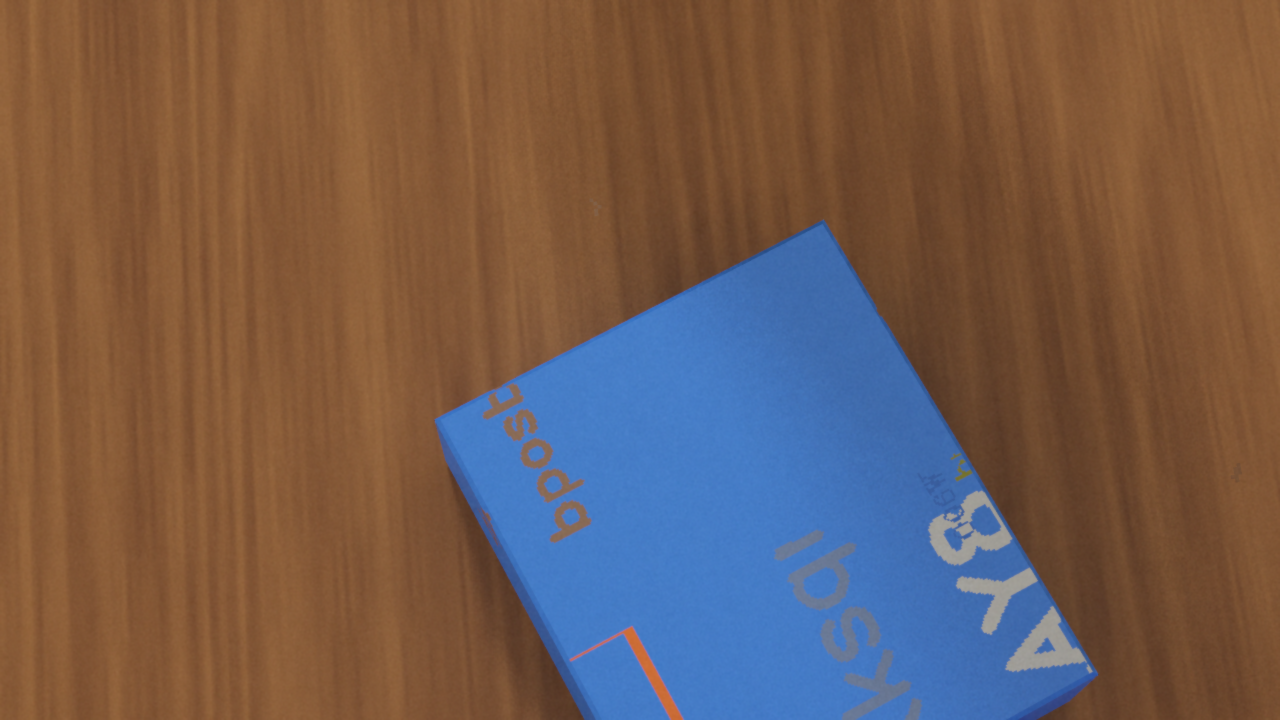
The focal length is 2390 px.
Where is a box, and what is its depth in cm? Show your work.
Location: (758, 516)
Edges: (556, 665), (961, 448)
Apparent size = √((961 − 556)² + (665 − 448)²) = 459 px
True size ≈ 7.5 cm
Distance from the camera = focal length × true size / apparent size = 2390 × 7.5 / 459 = 39.1 cm
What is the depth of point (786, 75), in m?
0.440
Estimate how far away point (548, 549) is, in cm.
38.4
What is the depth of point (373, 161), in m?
0.434
